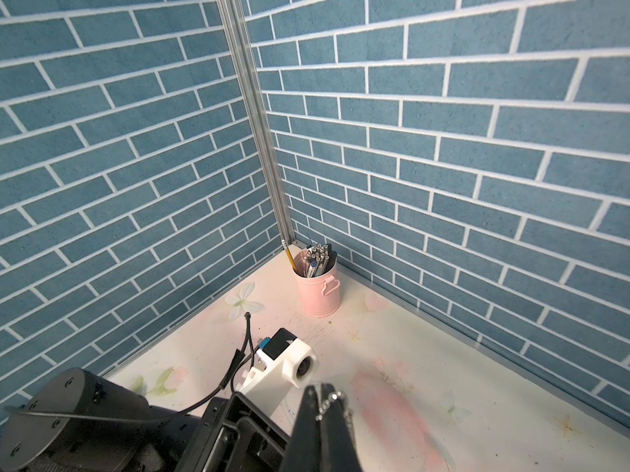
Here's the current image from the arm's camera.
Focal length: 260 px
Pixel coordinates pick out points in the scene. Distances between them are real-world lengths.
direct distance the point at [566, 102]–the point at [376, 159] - 24.8 cm.
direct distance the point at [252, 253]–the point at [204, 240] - 15.9 cm.
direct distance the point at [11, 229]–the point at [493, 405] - 81.2 cm.
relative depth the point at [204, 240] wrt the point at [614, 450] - 30.7 cm.
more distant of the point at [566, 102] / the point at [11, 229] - The point at [11, 229].
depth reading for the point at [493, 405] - 41.4 cm.
